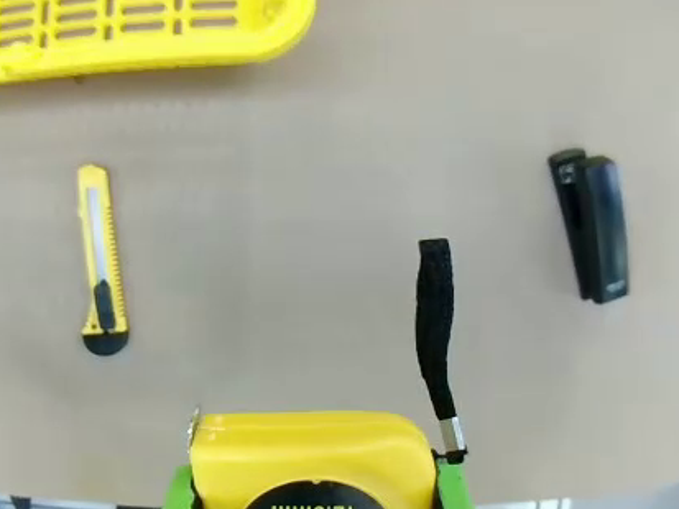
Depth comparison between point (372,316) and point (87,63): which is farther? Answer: point (372,316)
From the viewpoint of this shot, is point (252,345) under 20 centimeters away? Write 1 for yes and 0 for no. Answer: 0
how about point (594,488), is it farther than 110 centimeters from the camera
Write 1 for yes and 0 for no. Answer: 0
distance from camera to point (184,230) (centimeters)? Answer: approx. 43.5 centimeters
